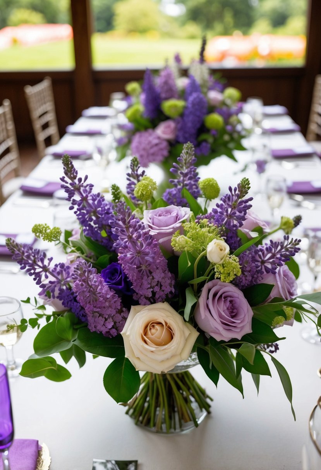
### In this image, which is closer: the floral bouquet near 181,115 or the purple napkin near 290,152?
The floral bouquet

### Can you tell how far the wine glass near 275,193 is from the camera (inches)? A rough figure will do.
92 inches

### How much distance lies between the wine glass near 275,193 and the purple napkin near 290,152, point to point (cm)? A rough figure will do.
70 centimeters

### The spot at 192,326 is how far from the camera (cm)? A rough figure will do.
151 centimeters

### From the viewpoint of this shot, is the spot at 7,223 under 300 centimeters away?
Yes

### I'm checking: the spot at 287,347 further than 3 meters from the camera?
No

